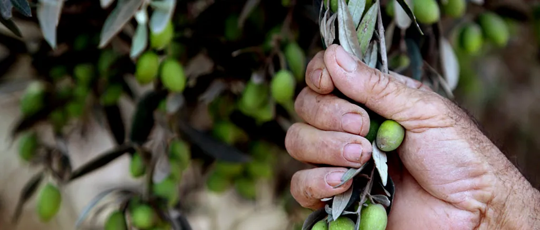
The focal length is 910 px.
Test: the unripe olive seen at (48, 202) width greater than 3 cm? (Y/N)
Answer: N
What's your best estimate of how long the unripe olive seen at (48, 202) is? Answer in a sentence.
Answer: It comes to about 2.3 cm.
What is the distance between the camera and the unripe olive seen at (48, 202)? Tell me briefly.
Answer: About 54.1 cm.
